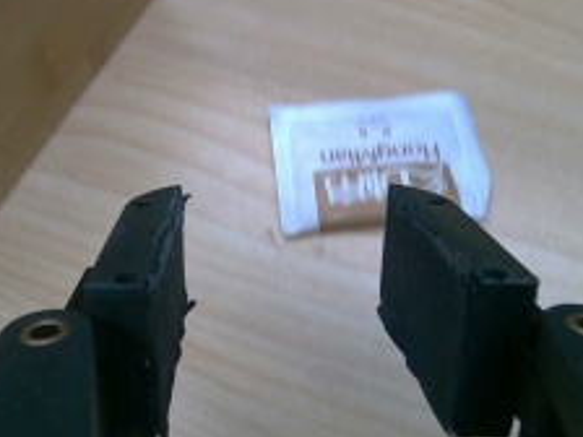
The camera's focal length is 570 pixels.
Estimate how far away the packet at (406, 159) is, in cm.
18.6
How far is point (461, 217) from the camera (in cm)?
8.6
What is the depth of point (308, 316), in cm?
16.7
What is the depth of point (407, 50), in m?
0.213
